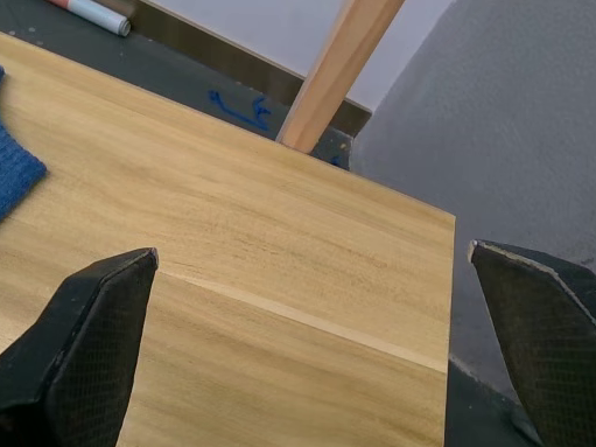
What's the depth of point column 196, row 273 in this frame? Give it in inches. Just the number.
8.0
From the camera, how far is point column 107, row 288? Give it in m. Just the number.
0.075
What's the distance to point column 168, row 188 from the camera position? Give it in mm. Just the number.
226
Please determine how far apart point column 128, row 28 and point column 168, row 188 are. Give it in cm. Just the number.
104.1
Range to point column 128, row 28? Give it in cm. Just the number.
108.8
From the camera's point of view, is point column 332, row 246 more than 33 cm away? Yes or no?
No.
